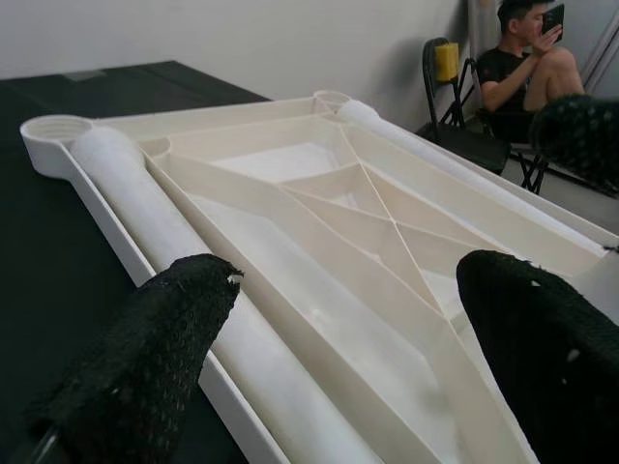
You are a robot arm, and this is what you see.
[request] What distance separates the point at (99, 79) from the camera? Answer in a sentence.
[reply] That's 58.3 cm.
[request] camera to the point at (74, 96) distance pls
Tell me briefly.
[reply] 52.0 cm or so.
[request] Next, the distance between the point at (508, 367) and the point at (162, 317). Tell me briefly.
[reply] Best guess: 6.7 cm.
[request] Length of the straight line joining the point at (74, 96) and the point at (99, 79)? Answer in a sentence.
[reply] My estimate is 7.9 cm.
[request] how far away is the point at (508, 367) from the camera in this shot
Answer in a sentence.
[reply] Its depth is about 7.8 cm.
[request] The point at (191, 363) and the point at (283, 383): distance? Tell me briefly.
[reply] Just about 10.7 cm.
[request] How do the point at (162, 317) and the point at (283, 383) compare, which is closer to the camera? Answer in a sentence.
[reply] The nearer one is the point at (162, 317).
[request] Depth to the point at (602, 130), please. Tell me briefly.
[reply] 9.5 cm.
